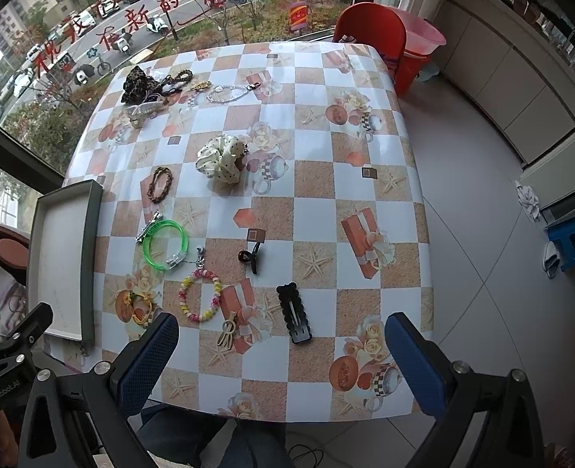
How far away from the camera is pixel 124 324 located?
0.311m

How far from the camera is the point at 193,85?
447 millimetres

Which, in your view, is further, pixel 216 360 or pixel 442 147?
pixel 442 147

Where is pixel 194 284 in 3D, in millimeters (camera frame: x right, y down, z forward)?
(-134, 72, 332)

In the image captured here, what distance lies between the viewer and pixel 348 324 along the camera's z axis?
0.314 meters

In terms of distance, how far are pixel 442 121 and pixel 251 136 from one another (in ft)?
4.310

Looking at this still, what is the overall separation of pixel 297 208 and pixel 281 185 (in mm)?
46

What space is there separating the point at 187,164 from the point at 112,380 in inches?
15.20

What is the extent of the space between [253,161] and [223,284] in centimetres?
20.0

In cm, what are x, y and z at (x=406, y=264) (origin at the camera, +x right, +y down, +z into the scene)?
(17.6, 4.3, 33.1)

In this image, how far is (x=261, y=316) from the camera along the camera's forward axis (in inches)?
12.60

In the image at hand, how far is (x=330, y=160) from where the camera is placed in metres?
0.385

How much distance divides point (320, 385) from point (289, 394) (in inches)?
1.77

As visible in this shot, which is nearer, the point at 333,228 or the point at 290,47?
the point at 333,228

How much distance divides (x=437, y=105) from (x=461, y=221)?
0.763 metres

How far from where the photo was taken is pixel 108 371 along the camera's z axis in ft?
0.201

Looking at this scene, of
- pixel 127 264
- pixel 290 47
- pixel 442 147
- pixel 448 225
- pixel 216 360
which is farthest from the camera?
pixel 442 147

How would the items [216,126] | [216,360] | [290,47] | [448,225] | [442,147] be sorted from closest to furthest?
[216,360] < [216,126] < [290,47] < [448,225] < [442,147]

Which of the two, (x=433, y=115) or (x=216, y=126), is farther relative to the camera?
(x=433, y=115)

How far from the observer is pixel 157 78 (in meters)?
0.459

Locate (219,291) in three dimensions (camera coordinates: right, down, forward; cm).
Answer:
(-9.4, 7.9, 32.4)

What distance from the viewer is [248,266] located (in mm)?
339

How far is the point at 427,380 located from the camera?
0.217ft
